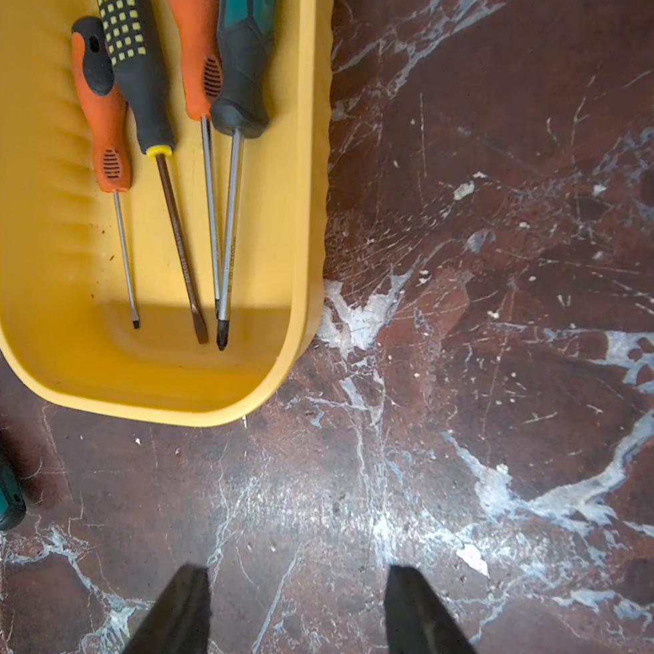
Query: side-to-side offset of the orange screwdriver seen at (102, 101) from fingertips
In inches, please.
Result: left by 4.1 in
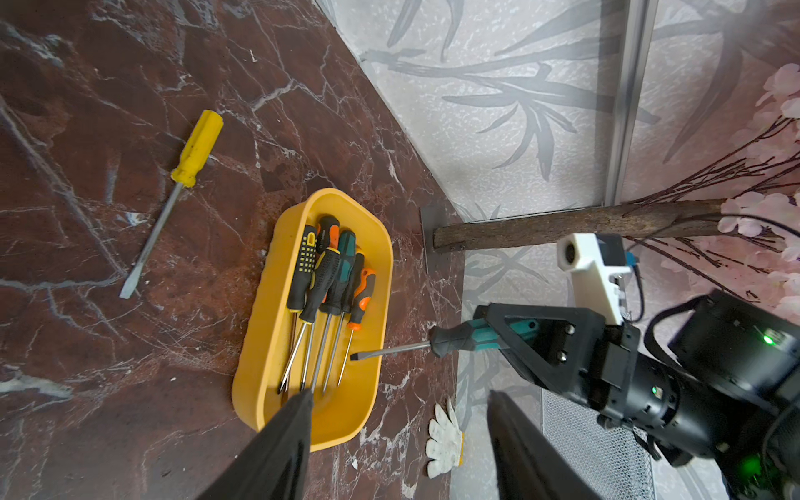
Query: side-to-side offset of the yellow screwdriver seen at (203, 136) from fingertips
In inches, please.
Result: left by 6.6 in
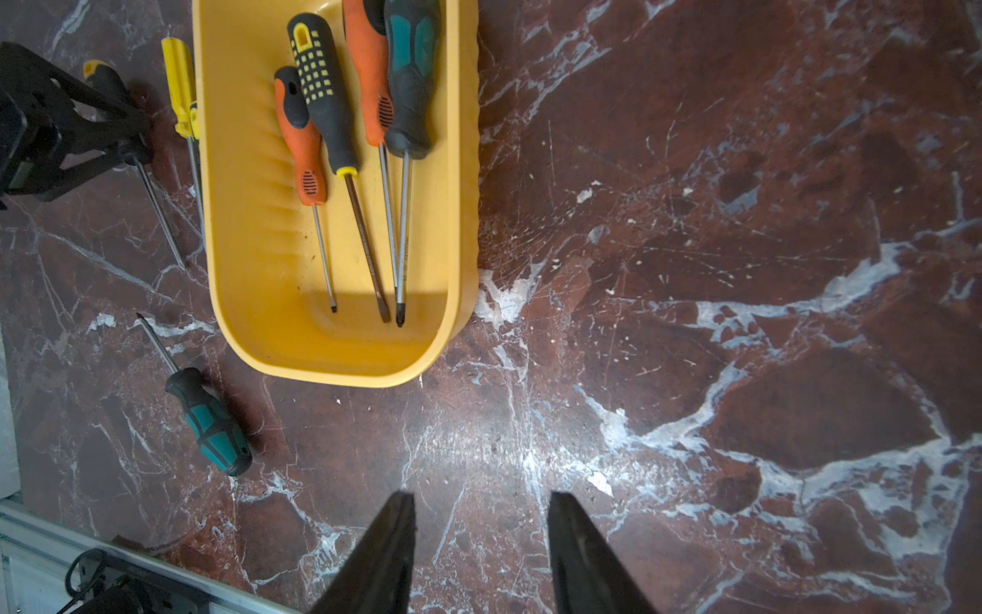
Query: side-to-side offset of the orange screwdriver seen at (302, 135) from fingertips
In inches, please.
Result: left by 4.8 in
